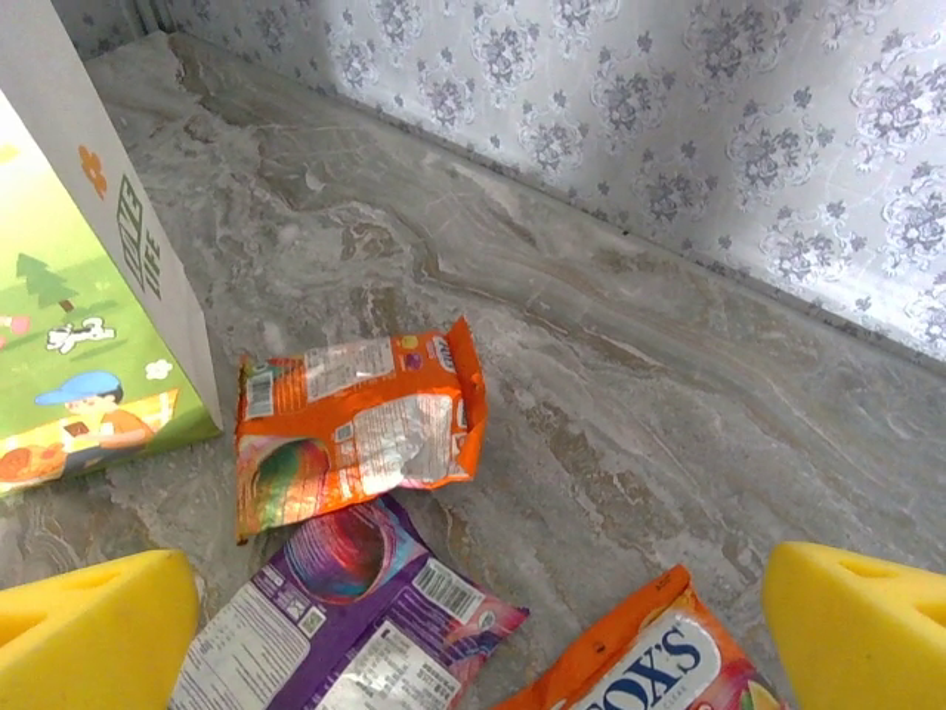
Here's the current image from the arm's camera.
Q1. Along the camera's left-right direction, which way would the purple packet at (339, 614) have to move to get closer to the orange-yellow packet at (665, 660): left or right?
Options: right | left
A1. right

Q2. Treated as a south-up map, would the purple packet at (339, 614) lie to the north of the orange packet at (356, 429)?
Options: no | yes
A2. yes

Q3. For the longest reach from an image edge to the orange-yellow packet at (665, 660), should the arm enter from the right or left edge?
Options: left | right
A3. left

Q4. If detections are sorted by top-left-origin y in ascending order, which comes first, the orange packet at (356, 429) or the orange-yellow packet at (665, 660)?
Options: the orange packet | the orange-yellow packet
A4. the orange packet

